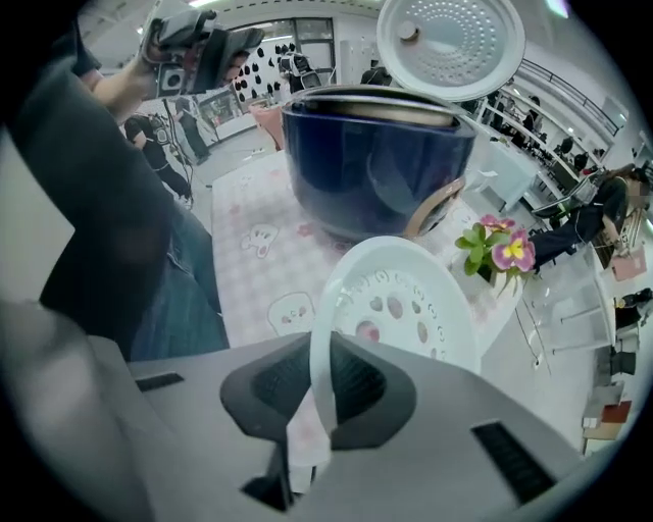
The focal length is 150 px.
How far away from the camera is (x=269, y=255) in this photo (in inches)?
11.75

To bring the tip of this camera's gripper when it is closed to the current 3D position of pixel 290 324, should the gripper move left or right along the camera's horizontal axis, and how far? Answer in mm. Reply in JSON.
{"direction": "left", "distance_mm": 52}

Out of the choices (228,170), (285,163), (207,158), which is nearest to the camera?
(285,163)

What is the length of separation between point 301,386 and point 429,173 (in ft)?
0.707

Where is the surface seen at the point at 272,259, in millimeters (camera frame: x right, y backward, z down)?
(-105, -294, 1)

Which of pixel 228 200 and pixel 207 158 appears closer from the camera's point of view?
pixel 228 200

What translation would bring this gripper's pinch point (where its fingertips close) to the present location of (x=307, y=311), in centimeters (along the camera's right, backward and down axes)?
(-2.4, -13.8, 3.3)

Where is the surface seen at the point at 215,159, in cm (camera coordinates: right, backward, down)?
(-217.2, -232.8, -195.7)

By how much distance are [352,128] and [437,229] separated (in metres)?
0.295

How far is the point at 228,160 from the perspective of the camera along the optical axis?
220.5cm

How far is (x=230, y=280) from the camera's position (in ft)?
0.916

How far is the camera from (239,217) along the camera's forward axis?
0.356 meters

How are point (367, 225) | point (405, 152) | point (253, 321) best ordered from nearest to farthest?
point (405, 152) → point (367, 225) → point (253, 321)

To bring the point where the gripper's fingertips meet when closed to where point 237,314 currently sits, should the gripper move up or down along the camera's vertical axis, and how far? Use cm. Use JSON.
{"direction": "down", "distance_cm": 4.7}

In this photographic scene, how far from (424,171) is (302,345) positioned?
187mm

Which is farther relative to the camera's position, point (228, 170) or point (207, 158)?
point (207, 158)

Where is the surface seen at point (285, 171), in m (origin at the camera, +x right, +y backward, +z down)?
(-0.128, -0.432, -0.271)

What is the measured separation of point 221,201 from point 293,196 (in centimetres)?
23.2

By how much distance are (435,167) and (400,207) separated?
0.190 feet

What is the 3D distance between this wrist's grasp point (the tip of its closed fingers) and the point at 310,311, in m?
0.143

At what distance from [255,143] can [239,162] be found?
0.713 meters

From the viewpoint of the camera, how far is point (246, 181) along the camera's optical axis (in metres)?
0.429

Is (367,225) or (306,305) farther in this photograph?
(306,305)

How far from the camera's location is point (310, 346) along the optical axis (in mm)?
94

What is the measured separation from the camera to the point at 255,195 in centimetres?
39.1

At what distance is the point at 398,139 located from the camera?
0.109 m

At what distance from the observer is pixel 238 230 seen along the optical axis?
0.337m
